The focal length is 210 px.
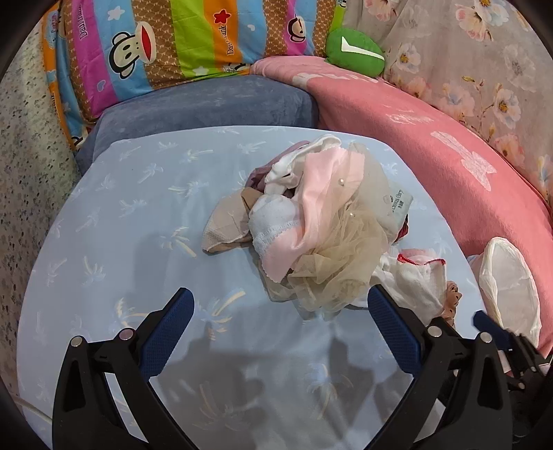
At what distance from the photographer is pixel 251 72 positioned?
0.790 metres

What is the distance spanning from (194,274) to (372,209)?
0.191 metres

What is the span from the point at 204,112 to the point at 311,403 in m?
0.610

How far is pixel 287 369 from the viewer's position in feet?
0.470

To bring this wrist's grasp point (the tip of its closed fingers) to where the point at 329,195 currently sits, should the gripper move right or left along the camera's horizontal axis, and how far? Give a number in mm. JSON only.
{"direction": "right", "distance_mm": 39}

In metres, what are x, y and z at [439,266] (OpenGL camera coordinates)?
(0.149, -0.037, -0.157)

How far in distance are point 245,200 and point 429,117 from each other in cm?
75.5

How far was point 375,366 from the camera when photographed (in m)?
0.145

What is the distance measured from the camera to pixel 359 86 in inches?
23.52

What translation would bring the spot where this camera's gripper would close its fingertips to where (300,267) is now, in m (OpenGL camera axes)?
(0.015, 0.004, -0.027)

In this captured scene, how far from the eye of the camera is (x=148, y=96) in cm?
56.8

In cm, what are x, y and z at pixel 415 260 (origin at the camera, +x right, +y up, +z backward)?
(14.8, -3.8, -19.9)

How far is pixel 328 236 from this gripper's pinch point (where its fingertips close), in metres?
0.053

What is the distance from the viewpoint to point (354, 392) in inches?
5.14

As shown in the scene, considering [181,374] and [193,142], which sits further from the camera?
[193,142]

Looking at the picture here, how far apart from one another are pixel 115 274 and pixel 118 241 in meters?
0.045

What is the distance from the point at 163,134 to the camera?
1.207ft

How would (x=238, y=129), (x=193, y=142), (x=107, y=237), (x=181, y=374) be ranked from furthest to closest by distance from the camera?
(x=238, y=129) > (x=193, y=142) > (x=107, y=237) > (x=181, y=374)

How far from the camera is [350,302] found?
0.504 feet

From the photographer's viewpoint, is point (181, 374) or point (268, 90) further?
point (268, 90)

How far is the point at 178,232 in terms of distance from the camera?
216mm

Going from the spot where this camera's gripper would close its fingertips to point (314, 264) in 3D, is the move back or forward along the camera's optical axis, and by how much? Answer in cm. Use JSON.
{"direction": "forward", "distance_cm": 2.4}

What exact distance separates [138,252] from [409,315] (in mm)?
244

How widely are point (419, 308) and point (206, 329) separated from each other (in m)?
0.184

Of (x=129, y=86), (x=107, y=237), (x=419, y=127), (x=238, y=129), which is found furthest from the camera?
(x=129, y=86)

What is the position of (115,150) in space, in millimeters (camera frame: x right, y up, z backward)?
(-358, 164, -333)

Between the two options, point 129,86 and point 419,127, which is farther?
point 129,86
